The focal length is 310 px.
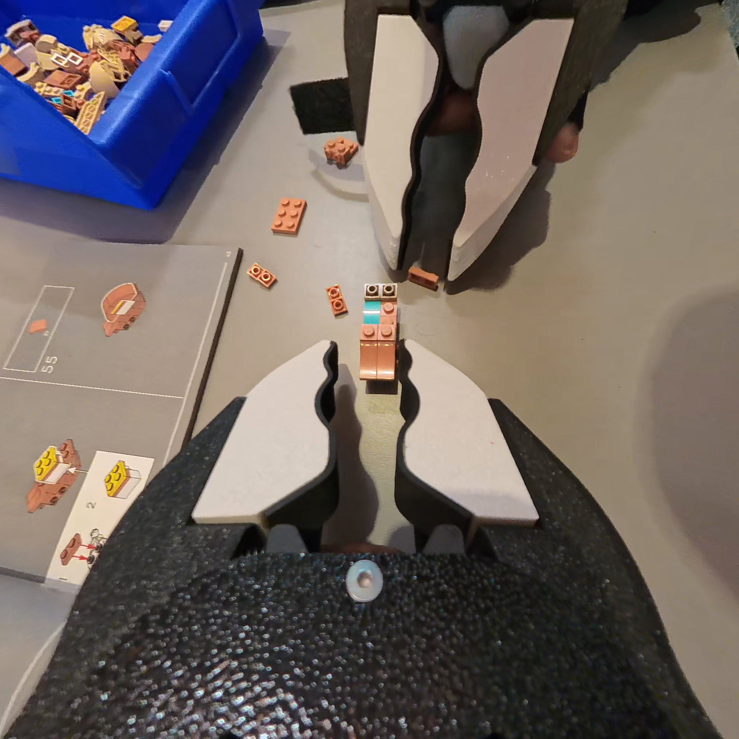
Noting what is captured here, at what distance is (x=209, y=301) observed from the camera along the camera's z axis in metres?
0.177

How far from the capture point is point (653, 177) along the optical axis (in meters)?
0.175

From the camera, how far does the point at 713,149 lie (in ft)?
0.579

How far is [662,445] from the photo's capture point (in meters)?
0.134

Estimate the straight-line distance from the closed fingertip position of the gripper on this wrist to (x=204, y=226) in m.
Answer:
0.143

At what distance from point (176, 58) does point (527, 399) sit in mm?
266

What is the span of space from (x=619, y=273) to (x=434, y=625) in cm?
18.8

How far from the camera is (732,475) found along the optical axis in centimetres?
12.7

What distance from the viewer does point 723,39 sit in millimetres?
201

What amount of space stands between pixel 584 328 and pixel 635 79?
18.4 centimetres

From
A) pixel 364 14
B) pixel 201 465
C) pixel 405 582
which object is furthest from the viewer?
pixel 364 14

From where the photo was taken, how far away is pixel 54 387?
0.170m

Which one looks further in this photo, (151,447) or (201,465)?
(151,447)

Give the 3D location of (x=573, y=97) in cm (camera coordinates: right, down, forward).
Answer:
(7.3, -9.7, 11.1)

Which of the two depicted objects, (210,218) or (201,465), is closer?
(201,465)

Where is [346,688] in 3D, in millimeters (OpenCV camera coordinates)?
(-3, 40, 39)

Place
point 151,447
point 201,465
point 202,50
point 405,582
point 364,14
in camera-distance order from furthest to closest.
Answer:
point 202,50 > point 151,447 > point 364,14 > point 201,465 > point 405,582

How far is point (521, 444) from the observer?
78 mm

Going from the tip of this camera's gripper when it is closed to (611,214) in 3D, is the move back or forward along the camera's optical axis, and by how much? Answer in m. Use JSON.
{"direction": "forward", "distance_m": 0.028}

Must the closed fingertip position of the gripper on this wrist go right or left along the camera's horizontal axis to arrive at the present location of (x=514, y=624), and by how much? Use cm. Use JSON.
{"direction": "right", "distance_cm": 2.1}

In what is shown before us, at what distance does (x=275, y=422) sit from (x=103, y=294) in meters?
0.180

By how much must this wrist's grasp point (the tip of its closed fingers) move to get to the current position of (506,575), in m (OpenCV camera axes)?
(0.023, 0.044, -0.093)

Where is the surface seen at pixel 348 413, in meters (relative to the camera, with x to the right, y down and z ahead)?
(-0.010, 0.022, 0.153)

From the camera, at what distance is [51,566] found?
139mm

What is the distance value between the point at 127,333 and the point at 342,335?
0.124m

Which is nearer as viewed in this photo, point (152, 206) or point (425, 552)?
point (425, 552)

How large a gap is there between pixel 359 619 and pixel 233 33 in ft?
1.041
